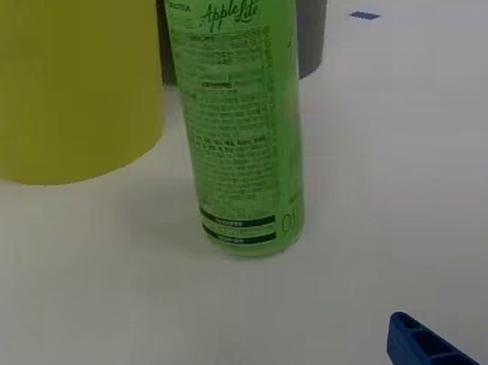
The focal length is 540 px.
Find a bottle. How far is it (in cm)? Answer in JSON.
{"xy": [231, 10], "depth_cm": 23.8}
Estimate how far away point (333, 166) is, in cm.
38.8
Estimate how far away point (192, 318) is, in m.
0.28
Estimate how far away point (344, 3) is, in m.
0.72
